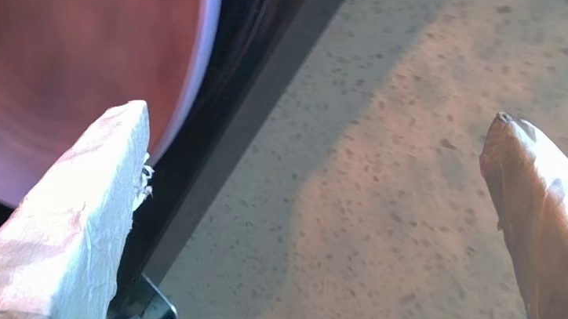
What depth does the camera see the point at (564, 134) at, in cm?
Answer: 17.0 cm or so.
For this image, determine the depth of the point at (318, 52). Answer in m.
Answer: It's roughly 0.203 m from the lens.
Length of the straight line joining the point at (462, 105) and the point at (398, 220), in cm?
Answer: That's roughly 5.3 cm.
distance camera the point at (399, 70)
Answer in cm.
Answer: Estimated at 18.9 cm.
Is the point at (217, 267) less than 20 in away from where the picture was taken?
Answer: yes
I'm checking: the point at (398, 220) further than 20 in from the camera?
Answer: no
